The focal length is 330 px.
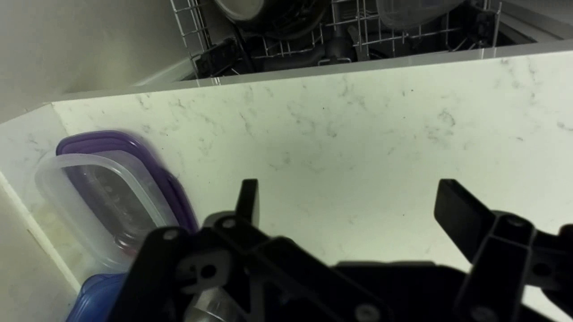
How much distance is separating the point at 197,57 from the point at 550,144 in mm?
624

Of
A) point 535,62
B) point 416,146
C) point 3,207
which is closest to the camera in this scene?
point 535,62

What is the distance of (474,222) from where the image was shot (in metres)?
0.127

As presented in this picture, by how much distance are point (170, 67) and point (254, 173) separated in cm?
42.2

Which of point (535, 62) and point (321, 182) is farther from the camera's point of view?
point (321, 182)

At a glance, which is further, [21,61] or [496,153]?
[21,61]

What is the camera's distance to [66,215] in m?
0.507

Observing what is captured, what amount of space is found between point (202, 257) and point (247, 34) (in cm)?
71.7

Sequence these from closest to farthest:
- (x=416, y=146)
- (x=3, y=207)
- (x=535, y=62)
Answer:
(x=535, y=62) < (x=416, y=146) < (x=3, y=207)

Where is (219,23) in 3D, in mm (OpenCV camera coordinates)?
(-150, -301, 715)

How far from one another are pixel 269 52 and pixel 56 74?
0.426 meters

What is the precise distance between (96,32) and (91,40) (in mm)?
16

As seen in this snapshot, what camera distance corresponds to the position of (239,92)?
1.301ft

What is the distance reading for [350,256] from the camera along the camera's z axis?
0.488m

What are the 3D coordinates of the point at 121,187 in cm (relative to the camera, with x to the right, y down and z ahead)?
(-26.1, 4.0, 51.2)

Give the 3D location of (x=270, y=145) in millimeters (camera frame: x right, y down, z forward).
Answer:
(-23, -21, 423)

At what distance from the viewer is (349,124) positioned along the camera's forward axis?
1.249ft

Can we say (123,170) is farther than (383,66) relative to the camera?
Yes

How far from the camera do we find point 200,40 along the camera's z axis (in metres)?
0.659

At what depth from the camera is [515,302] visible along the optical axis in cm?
7.1

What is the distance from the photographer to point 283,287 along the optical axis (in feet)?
0.275

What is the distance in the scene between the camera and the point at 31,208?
1.556 ft

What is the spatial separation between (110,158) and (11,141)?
148mm
